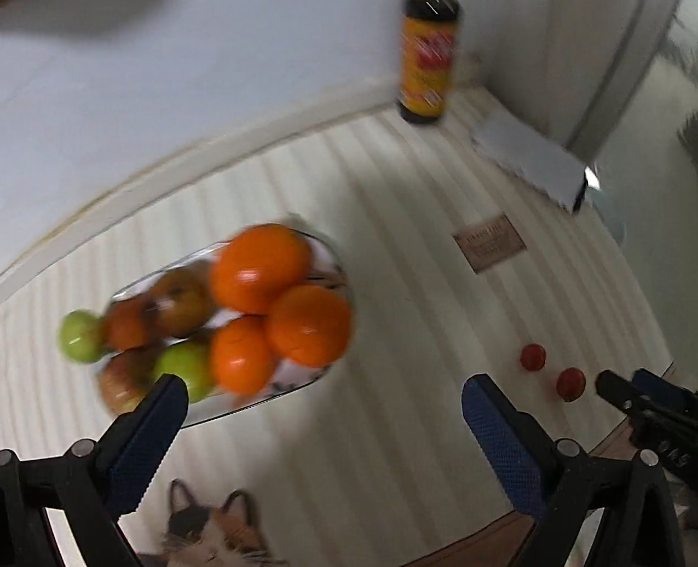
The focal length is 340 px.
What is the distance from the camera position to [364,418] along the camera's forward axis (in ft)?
0.90

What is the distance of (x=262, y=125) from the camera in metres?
0.36

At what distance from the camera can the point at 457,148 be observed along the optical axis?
1.235 feet

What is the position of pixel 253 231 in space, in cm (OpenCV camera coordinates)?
(-7.5, -4.2, 25.8)

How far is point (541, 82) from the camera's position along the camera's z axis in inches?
13.62

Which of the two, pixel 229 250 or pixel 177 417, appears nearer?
pixel 177 417

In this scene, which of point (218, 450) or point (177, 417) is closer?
point (177, 417)

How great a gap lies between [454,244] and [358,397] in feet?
0.58

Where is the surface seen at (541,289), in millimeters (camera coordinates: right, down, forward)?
(201, 7, 309)

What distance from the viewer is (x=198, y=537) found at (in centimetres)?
23.1

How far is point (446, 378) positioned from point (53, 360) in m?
0.46

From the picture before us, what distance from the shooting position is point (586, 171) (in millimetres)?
346

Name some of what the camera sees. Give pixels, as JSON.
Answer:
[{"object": "glass fruit dish", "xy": [261, 399]}]

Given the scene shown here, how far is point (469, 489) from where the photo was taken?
9.71 inches

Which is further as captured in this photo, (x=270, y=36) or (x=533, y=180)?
(x=533, y=180)

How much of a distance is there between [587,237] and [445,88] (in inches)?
9.66

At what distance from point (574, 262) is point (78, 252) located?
0.62 m

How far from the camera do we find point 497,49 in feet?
1.25
